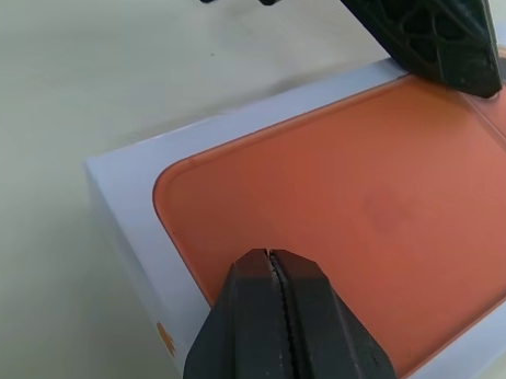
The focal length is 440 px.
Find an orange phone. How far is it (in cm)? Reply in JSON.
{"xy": [428, 196], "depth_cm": 12.3}
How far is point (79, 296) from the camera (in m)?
0.118
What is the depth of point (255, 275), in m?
0.081
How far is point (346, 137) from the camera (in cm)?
12.6
